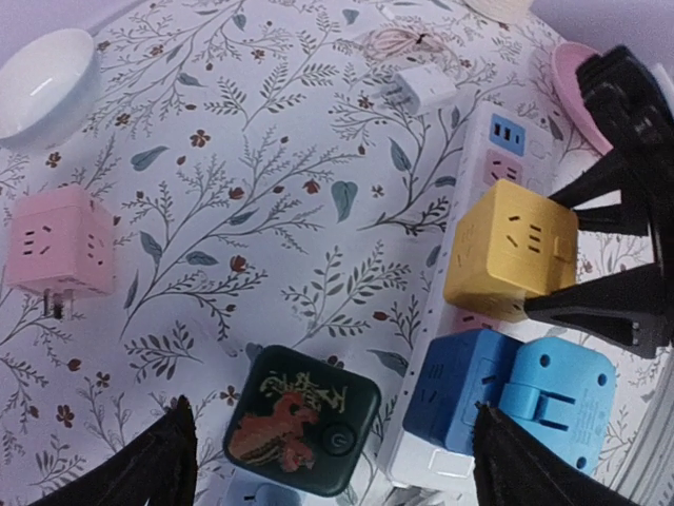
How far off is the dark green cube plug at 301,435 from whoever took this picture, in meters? 0.13
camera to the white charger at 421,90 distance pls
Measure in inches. 11
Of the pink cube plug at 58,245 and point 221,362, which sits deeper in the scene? point 221,362
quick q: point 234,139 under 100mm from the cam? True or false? False.
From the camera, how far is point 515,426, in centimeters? 8
